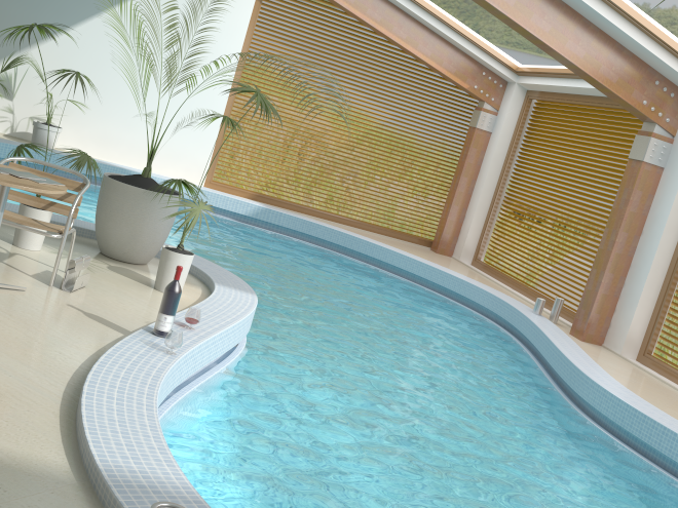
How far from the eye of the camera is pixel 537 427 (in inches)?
286

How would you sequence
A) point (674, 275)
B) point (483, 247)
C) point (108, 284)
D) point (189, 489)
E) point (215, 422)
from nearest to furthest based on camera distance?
point (189, 489) → point (215, 422) → point (108, 284) → point (674, 275) → point (483, 247)

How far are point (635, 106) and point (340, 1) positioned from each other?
5593mm

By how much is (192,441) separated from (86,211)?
6.51 m

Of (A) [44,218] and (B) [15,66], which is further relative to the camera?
(B) [15,66]

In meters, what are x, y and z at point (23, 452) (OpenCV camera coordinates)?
(-1.24, 0.78, 3.63)

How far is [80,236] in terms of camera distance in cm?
805

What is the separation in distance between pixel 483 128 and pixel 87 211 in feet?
22.9

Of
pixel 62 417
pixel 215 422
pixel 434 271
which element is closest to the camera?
pixel 62 417

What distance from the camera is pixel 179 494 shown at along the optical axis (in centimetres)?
347

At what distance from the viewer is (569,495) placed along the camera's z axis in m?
5.85

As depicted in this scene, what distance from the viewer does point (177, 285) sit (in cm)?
542

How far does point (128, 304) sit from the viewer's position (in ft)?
20.6

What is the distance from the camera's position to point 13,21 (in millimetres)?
13323

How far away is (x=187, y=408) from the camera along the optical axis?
5.37 m

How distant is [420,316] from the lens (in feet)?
34.7

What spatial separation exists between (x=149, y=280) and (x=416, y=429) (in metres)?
2.42

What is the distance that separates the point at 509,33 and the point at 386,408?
15.2 meters

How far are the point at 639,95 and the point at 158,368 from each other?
23.7 ft

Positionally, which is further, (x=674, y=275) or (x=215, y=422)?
(x=674, y=275)

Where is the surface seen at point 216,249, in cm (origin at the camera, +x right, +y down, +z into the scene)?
(-146, -5, 1091)

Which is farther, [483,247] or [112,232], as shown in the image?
[483,247]

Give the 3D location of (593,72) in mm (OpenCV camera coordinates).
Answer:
(2787, -1993, 9917)
